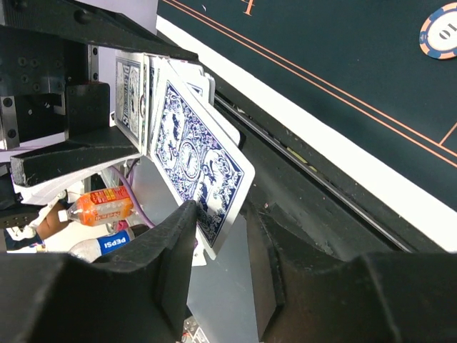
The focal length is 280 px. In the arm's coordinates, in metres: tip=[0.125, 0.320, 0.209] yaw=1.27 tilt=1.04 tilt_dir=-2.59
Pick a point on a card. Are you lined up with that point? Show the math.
Card: pixel (201, 163)
Going straight down, the gripper lands at: (390, 157)
Error right in the picture ≈ 0.000 m
Error up in the picture ≈ 0.025 m (measured in the arm's xy plane; from this camera angle, the point appears below the landing spot)
Picture right, in the arm's axes = (cos(yaw), sin(yaw)) = (cos(1.27), sin(1.27)) = (0.296, 0.955)
Picture up, in the arm's axes = (-sin(yaw), cos(yaw)) = (-0.955, 0.296)
Move = error right × picture right + error up × picture up = 0.000 × (0.296, 0.955) + 0.025 × (-0.955, 0.296) = (-0.024, 0.007) m
New position = tip + move = (0.125, 0.320) + (-0.024, 0.007) = (0.101, 0.327) m
Distance to move = √((-0.024)² + 0.007²) = 0.025 m
Lined up (within 0.02 m)? 0.025 ≥ 0.02, so no
